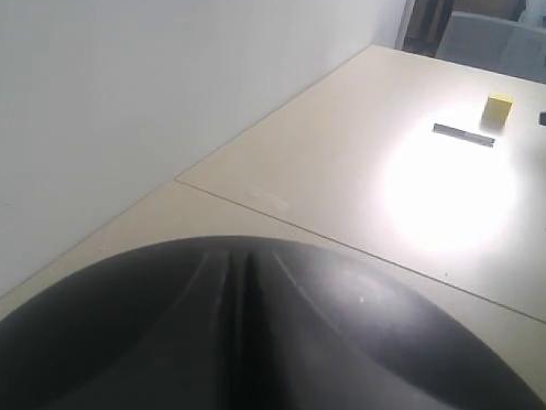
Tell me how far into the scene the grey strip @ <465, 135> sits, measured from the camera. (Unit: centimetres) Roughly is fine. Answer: 97 cm.
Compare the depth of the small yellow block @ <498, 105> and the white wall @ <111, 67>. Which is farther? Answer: The small yellow block.
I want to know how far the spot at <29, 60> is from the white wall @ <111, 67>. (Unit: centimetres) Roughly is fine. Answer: 10 cm.
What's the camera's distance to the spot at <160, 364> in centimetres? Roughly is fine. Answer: 7 cm.
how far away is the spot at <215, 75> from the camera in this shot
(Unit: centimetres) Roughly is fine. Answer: 72 cm.
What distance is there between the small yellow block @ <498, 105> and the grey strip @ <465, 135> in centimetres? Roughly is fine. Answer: 16 cm.
